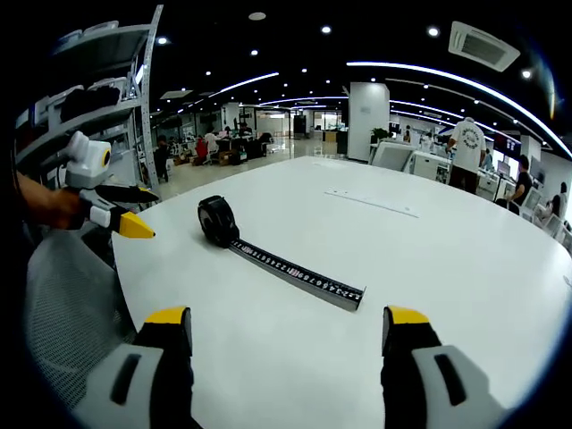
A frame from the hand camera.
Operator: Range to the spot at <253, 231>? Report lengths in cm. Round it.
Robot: 38 centimeters
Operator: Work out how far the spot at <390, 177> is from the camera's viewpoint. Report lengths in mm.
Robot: 781 millimeters
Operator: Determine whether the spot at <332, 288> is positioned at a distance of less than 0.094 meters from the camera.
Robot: nope
